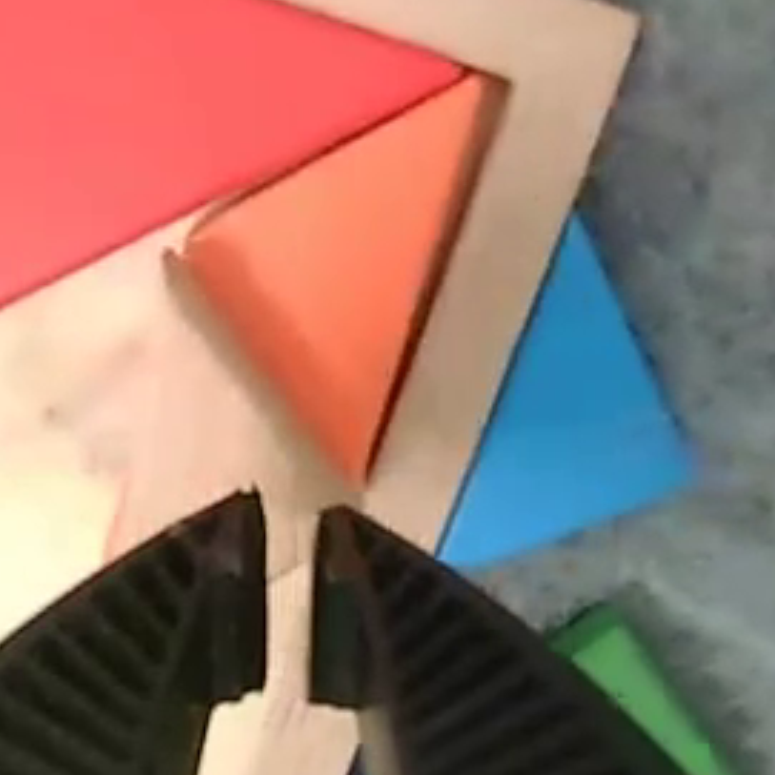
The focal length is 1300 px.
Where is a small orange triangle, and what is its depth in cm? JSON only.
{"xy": [350, 290], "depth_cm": 13.6}
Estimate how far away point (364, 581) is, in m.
0.11
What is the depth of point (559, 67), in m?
0.13
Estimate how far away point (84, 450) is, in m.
0.15
